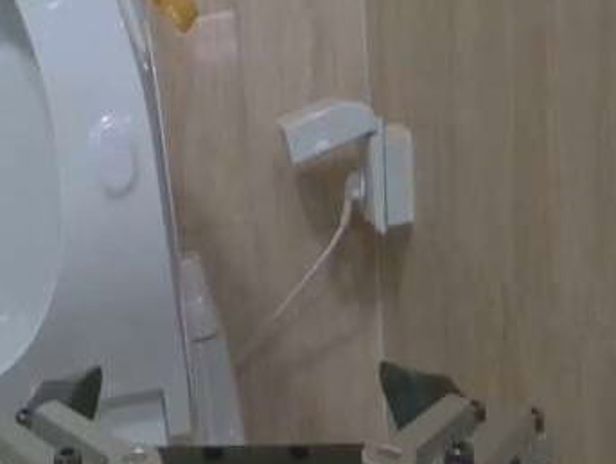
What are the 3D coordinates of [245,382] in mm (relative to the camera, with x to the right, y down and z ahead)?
(-94, 163, 847)

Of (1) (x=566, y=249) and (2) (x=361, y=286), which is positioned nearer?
(1) (x=566, y=249)

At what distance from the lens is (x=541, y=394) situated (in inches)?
23.64

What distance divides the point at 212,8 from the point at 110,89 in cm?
39.0

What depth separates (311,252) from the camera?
0.85 meters

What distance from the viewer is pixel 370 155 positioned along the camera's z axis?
75.0 centimetres

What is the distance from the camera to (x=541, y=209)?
1.868ft

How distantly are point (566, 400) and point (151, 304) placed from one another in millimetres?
376

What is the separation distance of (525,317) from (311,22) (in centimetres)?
41.8

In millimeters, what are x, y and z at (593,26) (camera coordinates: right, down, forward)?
(215, -119, 475)

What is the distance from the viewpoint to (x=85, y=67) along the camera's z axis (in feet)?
1.46

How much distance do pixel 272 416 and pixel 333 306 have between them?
0.492 ft

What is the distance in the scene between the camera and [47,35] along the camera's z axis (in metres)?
0.44

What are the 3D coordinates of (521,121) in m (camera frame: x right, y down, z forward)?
(0.200, -0.080, 0.585)

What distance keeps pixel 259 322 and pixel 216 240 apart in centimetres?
11.0

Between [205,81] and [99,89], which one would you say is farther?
[205,81]

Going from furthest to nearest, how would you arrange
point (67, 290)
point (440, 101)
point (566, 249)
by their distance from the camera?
point (440, 101)
point (566, 249)
point (67, 290)

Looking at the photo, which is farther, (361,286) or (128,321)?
(361,286)

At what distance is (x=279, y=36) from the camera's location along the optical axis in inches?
32.58

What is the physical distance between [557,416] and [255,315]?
406 mm

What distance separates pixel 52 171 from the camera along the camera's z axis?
51.3 centimetres

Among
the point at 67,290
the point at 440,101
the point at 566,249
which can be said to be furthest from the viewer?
the point at 440,101

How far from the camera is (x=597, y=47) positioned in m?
0.47
